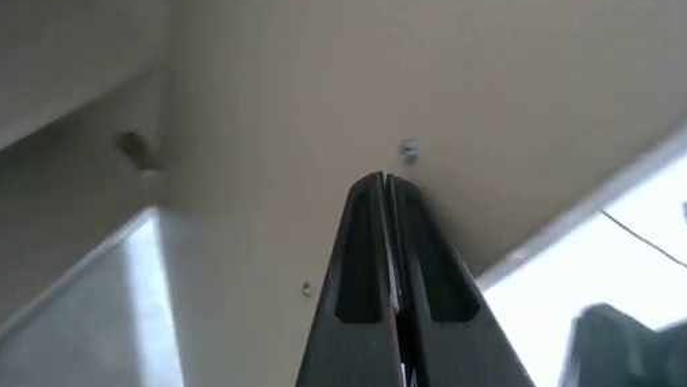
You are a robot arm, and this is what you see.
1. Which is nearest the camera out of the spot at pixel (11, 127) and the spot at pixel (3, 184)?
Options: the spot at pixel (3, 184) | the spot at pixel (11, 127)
the spot at pixel (11, 127)
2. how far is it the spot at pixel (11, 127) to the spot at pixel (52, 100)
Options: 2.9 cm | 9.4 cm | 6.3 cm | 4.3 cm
4.3 cm
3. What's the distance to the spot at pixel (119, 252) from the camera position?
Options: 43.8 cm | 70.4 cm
70.4 cm
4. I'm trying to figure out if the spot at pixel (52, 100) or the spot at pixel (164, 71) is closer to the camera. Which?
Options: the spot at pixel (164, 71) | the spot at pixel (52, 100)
the spot at pixel (52, 100)
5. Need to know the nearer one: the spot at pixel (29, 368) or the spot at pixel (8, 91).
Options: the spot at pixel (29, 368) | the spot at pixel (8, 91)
the spot at pixel (8, 91)
